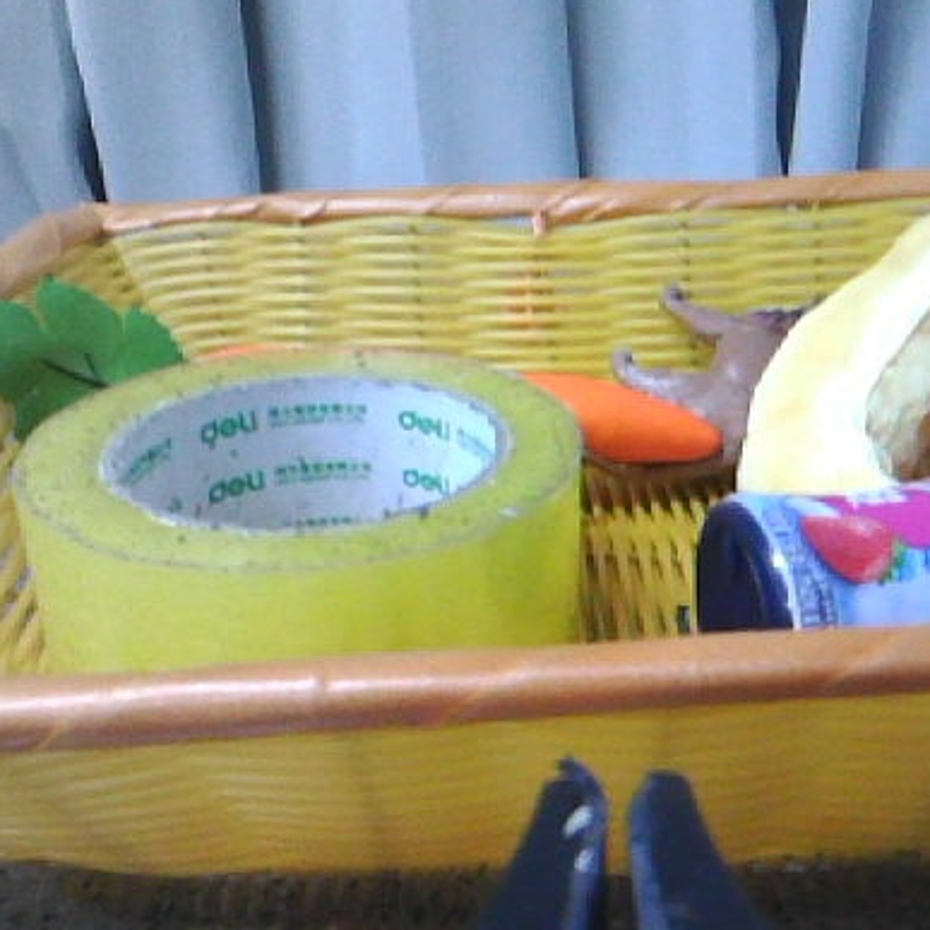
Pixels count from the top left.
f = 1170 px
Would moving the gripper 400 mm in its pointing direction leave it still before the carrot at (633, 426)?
no
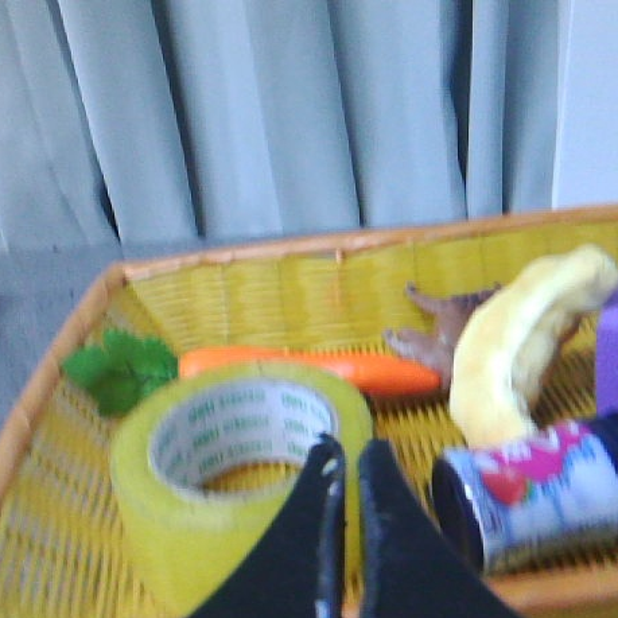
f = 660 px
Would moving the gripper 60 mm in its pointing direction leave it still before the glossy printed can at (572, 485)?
yes
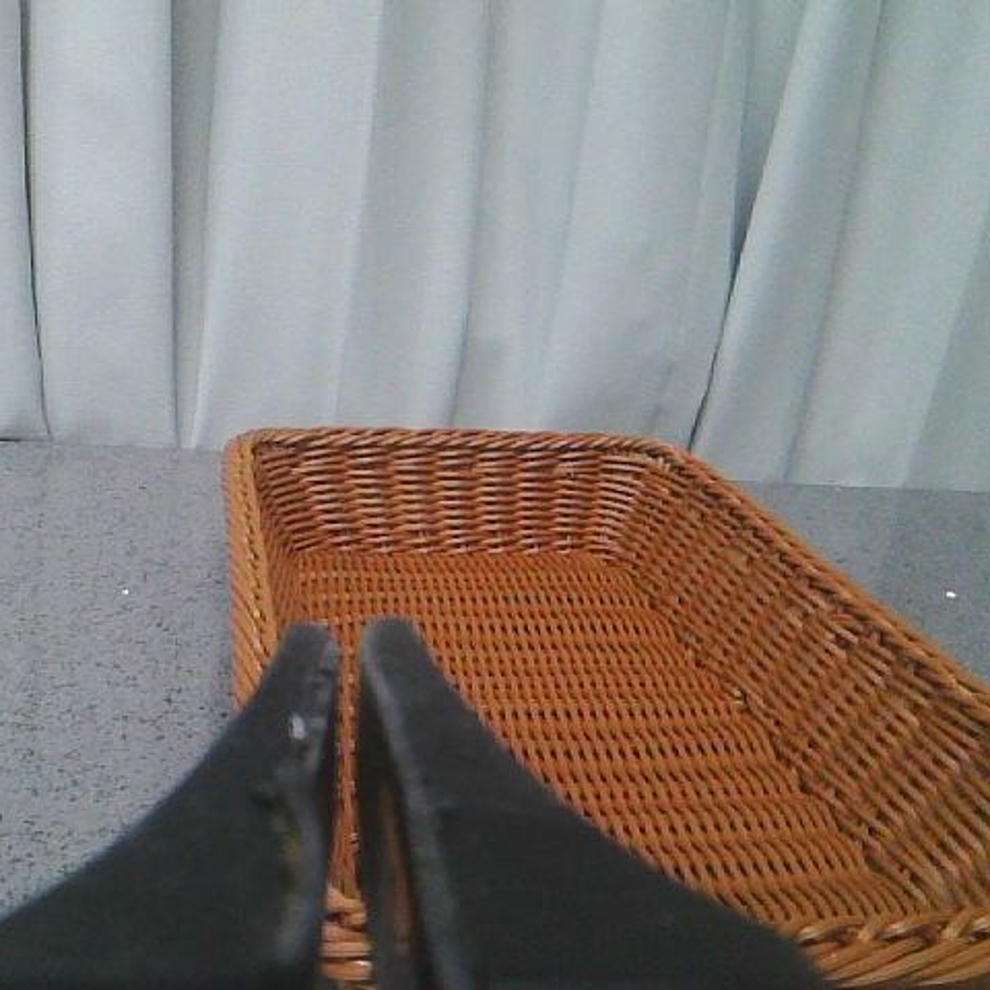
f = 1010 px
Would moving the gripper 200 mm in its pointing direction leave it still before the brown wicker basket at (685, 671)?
yes
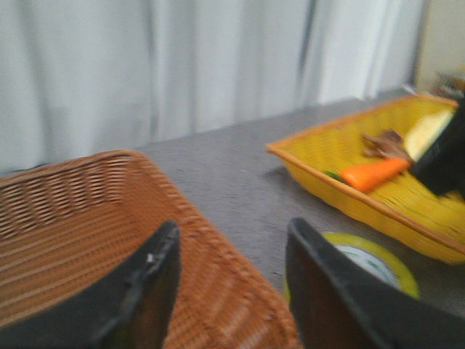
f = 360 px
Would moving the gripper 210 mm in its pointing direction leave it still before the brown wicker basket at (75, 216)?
yes
